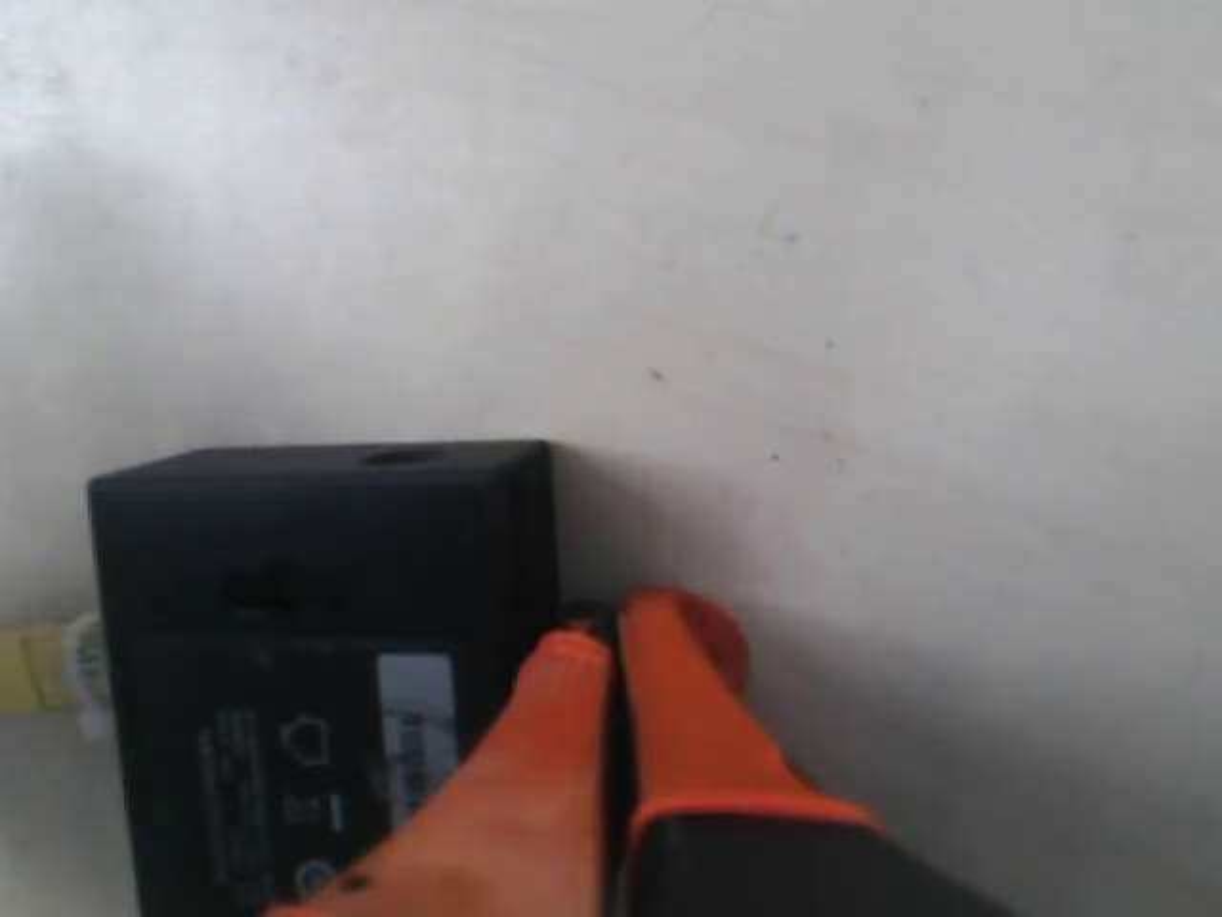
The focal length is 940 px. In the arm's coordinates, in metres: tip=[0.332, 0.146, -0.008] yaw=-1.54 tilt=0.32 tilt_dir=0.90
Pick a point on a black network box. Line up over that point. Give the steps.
Black network box: at (325, 612)
Spot straight below the gripper: (641, 647)
Offset right in the image ≈ -0.034 m
Offset up in the image ≈ 0.010 m
Image right, in the arm's axes = (cos(yaw), sin(yaw)) = (cos(-1.54), sin(-1.54)) = (0.031, -1.000)
Image up, in the arm's axes = (-sin(yaw), cos(yaw)) = (1.000, 0.031)
Move = offset right · image right + offset up · image up = -0.034 · (0.031, -1.000) + 0.010 · (1.000, 0.031) = (0.009, 0.034) m
Goal = tip + move = (0.332, 0.146) + (0.009, 0.034) = (0.341, 0.180) m
Distance to move = √(0.009² + 0.034²) = 0.035 m
Lined up before moving (within 0.02 m)? 0.035 ≥ 0.02, so no
